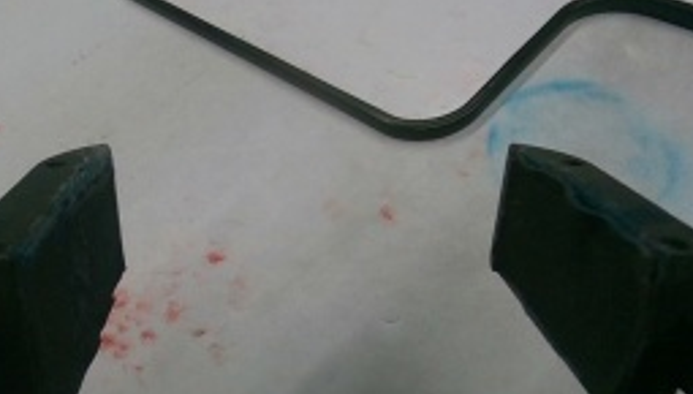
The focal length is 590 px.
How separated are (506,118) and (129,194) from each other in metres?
0.110

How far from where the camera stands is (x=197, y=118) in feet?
0.599

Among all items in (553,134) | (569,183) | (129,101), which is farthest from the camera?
(129,101)

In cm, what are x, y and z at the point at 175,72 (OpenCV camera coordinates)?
(-5.9, -4.3, 19.7)

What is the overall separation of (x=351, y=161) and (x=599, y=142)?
0.064 metres

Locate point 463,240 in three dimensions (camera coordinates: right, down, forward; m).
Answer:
(0.028, 0.011, 0.148)

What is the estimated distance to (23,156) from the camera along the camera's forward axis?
0.593 ft

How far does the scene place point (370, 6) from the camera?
20.2cm

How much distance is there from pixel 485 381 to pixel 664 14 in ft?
0.416

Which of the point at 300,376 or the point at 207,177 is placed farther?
the point at 207,177

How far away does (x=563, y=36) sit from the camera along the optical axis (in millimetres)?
188

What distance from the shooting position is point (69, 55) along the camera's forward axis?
210mm

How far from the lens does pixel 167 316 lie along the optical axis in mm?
143

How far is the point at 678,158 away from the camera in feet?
0.517

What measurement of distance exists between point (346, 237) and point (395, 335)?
0.029 meters

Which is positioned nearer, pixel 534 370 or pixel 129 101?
pixel 534 370

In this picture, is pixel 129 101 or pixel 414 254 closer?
pixel 414 254

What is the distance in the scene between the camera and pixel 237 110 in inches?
7.21

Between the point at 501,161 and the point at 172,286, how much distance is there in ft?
0.302

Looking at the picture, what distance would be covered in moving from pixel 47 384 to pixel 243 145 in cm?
10.9

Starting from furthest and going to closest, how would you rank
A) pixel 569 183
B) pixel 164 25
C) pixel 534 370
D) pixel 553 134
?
1. pixel 164 25
2. pixel 553 134
3. pixel 534 370
4. pixel 569 183

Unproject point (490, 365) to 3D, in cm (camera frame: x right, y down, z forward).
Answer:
(3.0, 3.6, 12.9)

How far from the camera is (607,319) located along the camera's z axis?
0.086m
